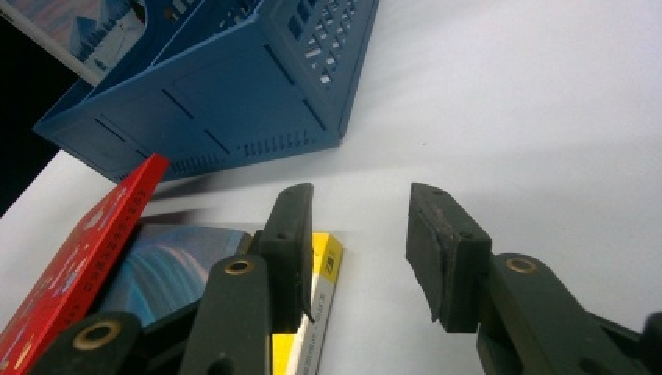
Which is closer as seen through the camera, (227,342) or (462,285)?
(227,342)

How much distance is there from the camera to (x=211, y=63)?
180 millimetres

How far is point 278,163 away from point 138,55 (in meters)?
0.16

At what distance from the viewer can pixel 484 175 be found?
0.505 feet

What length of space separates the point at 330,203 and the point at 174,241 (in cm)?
8.6

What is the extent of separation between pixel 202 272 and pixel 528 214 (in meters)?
0.14

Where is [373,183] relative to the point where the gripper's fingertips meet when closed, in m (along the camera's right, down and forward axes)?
(0.014, -0.009, 0.072)

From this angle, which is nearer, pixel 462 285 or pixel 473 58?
pixel 462 285

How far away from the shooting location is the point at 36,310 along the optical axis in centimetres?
20.7

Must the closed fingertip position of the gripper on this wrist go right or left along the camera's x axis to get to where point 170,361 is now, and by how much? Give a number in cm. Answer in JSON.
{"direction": "left", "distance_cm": 3.7}

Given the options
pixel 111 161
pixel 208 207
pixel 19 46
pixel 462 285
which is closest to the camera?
pixel 462 285

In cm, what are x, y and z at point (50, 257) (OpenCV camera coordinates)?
(-27.9, 6.8, 33.5)

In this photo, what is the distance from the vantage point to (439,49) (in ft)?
0.74

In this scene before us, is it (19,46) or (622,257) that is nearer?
(622,257)

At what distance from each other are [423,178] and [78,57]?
321 mm

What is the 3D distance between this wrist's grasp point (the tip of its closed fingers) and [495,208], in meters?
0.07

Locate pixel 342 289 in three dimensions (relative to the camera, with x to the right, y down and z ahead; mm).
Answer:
(5, 46, 156)

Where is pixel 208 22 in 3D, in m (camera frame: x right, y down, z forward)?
(-0.088, -0.119, 0.242)

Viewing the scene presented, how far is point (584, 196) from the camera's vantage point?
12.8cm

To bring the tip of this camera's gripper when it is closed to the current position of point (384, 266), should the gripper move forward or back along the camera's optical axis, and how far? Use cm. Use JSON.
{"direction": "forward", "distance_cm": 4.0}

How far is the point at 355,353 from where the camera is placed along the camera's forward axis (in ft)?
0.45

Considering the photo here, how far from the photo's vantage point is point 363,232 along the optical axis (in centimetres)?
16.9

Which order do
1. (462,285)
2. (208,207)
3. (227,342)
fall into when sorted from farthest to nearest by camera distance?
(208,207), (462,285), (227,342)

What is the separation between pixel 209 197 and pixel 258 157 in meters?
0.05

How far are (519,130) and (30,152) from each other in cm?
147.3

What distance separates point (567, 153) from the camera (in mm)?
141

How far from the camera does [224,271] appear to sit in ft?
0.22
